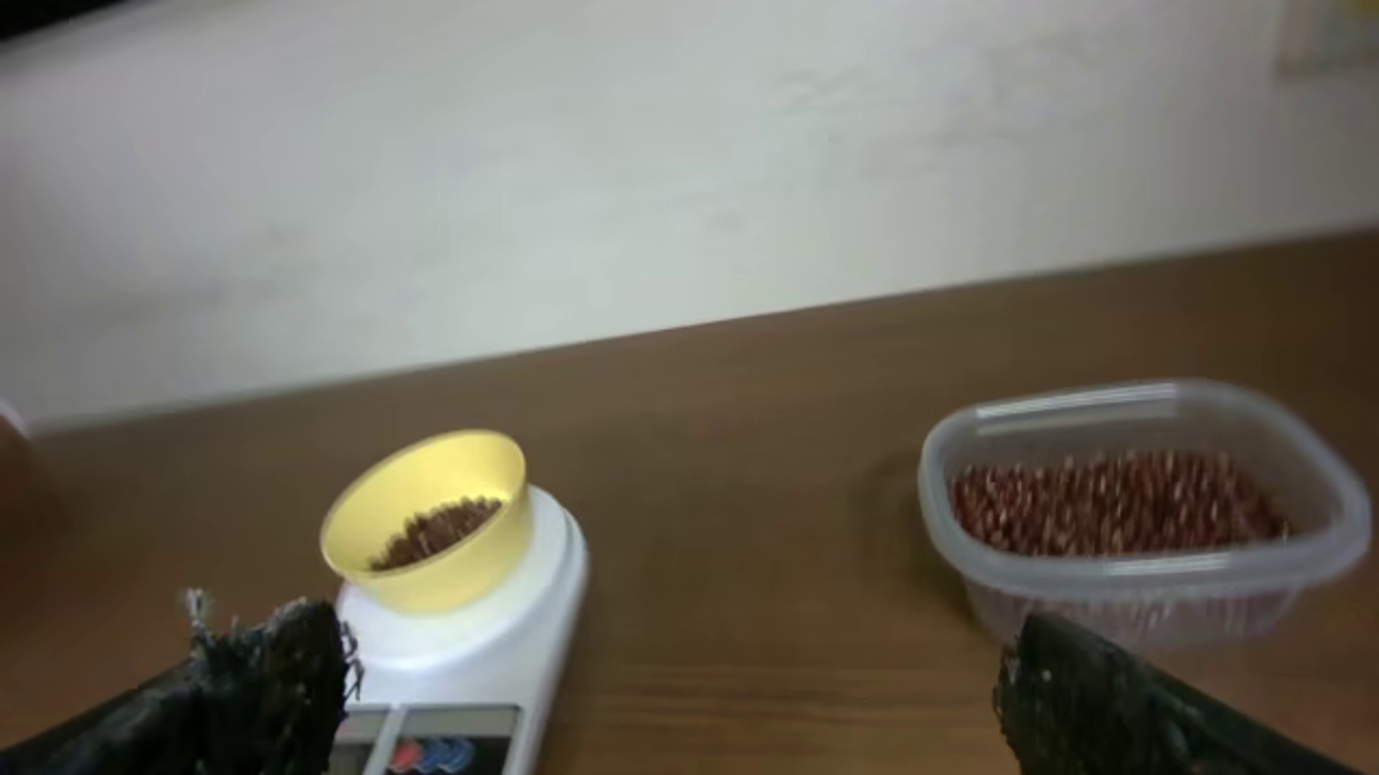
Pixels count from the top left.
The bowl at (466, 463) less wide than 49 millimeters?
No
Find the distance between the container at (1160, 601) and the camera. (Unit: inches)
Relative to the camera, the container at (1160, 601) sits at a depth of 10.8 inches.
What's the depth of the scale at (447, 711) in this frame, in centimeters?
From the lens, the scale at (447, 711) is about 34.9 centimeters away.
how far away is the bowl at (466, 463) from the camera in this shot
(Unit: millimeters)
The camera is separated from the bowl at (466, 463) by 450 millimeters.
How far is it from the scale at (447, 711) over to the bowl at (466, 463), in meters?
The estimated distance from the bowl at (466, 463) to the scale at (447, 711) is 0.153 meters.
